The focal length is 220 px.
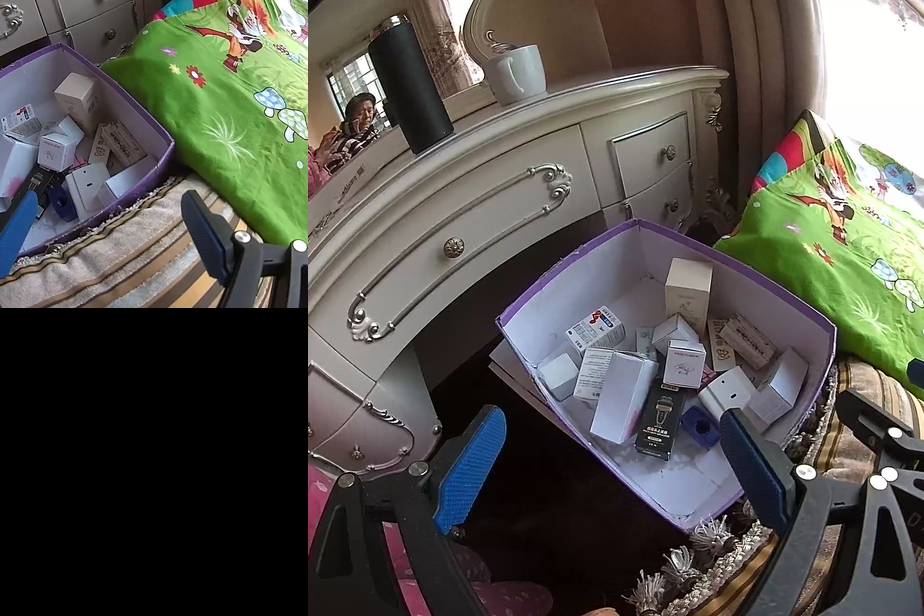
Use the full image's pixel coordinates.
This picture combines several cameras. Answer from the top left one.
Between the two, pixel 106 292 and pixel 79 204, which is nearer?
pixel 106 292

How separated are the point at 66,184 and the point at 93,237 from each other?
6.63 inches

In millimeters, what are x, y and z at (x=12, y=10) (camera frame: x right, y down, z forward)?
(-259, -275, 288)

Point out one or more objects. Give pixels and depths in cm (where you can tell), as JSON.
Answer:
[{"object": "purple cardboard box", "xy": [162, 148]}, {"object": "striped towel", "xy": [106, 295], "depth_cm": 11.6}, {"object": "tall cream carton", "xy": [80, 100], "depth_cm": 28.9}, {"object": "green cartoon quilt", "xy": [268, 109], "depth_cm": 27.0}, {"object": "white carton", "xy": [10, 166], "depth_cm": 25.5}]

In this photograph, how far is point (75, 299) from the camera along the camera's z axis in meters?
0.112

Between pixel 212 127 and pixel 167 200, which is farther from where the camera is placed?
pixel 212 127

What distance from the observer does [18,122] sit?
33.5 cm

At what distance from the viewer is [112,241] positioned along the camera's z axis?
153 millimetres

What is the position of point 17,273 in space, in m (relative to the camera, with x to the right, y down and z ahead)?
(-0.092, 0.092, 0.120)

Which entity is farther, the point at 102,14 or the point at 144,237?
the point at 102,14

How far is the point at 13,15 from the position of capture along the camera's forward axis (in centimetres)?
29.8

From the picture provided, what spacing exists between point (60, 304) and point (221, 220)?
10.9 centimetres

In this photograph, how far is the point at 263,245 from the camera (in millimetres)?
76

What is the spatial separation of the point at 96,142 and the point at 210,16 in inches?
12.41

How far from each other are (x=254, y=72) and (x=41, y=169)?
1.185ft

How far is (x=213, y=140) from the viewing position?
238 mm

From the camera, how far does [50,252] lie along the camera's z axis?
0.161m

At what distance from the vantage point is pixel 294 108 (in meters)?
0.275
